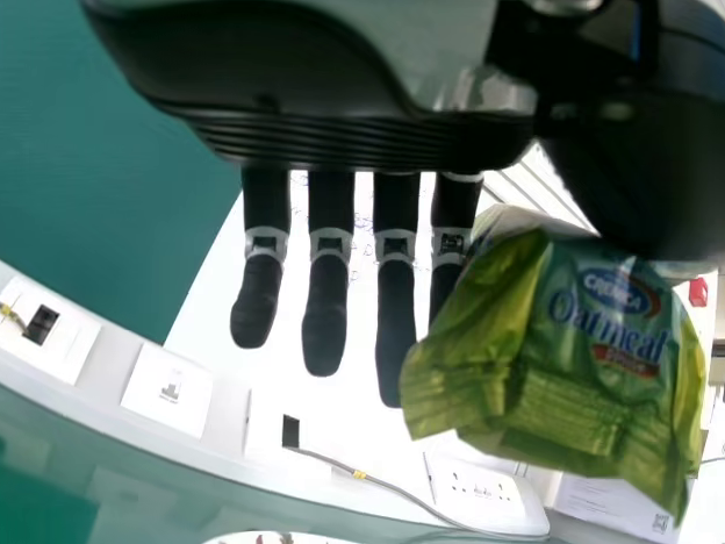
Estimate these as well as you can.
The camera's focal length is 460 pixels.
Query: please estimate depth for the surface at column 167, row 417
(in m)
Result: 0.383 m.
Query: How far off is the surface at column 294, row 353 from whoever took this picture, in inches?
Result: 20.9 in.
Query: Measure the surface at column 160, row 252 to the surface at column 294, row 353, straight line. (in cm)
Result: 19.3 cm.
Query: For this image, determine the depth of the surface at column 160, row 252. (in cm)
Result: 46.1 cm.
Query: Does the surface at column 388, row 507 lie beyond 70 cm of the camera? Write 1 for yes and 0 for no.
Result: 0
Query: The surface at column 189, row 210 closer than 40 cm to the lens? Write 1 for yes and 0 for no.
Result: 0
